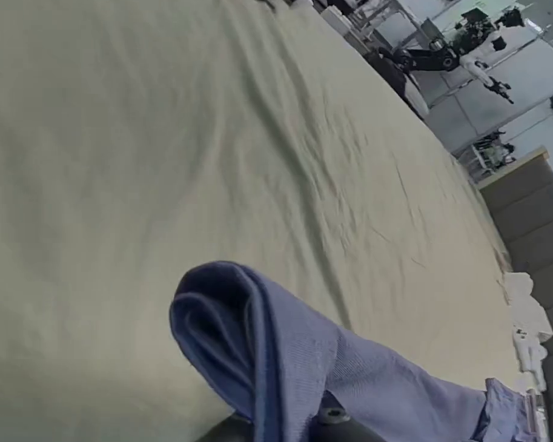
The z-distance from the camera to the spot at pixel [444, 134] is 3117 millimetres.
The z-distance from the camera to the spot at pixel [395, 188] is 602 millimetres.
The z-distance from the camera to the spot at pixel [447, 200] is 869 millimetres.
